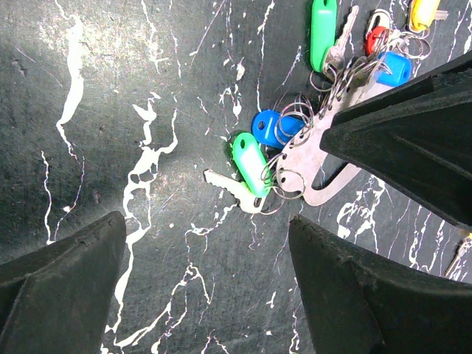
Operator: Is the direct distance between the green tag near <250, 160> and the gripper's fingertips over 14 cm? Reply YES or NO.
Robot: NO
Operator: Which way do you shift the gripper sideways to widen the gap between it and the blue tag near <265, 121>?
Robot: Left
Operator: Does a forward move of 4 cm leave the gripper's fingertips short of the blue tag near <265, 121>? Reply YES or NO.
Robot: YES
